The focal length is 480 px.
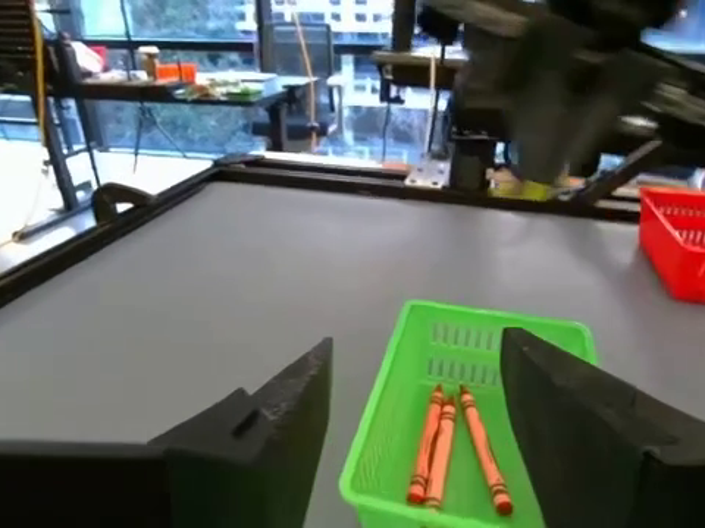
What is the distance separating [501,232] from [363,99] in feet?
9.71

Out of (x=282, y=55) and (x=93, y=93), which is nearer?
(x=93, y=93)

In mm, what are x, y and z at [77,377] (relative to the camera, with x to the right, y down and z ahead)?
(-189, 78, 328)

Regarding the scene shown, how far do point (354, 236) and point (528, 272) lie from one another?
7.31 inches

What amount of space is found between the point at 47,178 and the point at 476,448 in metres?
3.63

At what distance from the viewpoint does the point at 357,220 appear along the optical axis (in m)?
0.57

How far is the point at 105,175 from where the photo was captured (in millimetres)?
3398

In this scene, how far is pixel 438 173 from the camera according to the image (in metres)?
0.66

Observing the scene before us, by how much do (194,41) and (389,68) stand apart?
283.6 cm

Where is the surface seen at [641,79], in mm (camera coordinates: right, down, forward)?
(133, -85, 215)

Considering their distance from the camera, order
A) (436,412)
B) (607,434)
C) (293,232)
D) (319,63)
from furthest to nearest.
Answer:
(319,63) > (293,232) > (436,412) > (607,434)

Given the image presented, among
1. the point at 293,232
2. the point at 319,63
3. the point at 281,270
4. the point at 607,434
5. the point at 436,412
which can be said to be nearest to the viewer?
the point at 607,434

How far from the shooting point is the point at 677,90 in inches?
9.11

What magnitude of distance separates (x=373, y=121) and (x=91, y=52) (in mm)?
1738

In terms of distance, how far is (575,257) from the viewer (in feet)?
1.59

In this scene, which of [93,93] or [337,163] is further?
[93,93]

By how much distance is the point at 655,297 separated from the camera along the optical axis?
0.42m

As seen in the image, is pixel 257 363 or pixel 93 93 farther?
pixel 93 93

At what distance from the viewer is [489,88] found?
0.25 m

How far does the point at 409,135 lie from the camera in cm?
322.7

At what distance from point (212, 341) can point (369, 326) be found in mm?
122

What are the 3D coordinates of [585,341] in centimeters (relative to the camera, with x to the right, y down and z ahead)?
(13.4, 4.4, 26.9)

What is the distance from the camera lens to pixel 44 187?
10.286ft
